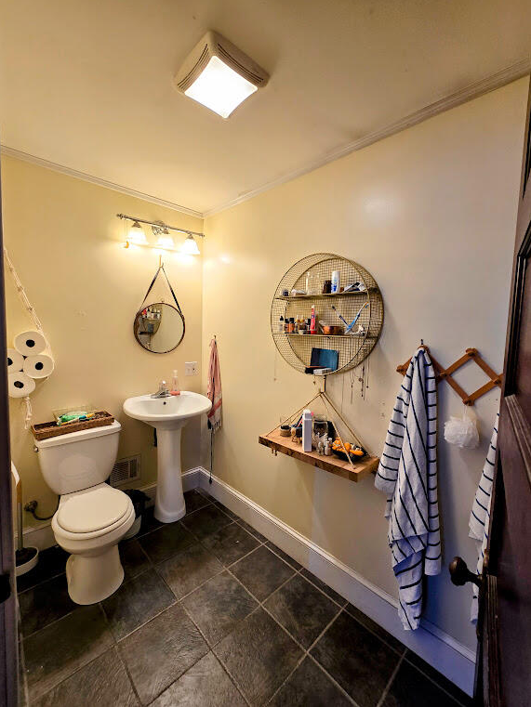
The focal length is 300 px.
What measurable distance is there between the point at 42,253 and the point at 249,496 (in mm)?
2265

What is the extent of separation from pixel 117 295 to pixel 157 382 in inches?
30.3

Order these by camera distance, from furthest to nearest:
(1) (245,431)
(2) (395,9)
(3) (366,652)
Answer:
(1) (245,431) → (3) (366,652) → (2) (395,9)

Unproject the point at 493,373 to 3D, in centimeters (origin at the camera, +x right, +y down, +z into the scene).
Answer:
(94, 8, 124)

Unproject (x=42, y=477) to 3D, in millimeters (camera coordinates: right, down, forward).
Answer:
(-1498, 831, 2030)

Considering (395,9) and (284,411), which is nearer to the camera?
(395,9)

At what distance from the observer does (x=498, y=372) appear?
123 cm

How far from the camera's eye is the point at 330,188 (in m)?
1.77

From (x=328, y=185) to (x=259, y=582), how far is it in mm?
2438

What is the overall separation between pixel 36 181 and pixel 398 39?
6.84 ft

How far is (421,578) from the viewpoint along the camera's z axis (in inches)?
55.4

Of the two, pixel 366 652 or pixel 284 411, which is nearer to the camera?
pixel 366 652

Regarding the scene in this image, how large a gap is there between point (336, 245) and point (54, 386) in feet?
6.73

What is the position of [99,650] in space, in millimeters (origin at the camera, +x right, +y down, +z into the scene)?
(-797, 1426, 1450)

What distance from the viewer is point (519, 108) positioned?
116 centimetres

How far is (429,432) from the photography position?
1.37 metres

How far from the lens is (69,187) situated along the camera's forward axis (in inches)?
79.6

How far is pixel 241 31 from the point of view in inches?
41.1

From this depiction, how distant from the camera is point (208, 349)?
109 inches

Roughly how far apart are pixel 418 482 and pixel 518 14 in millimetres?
1698

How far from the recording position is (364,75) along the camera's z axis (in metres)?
1.21

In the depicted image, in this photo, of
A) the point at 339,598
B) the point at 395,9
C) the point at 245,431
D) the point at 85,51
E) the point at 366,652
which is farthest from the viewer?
the point at 245,431

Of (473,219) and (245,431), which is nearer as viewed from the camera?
(473,219)
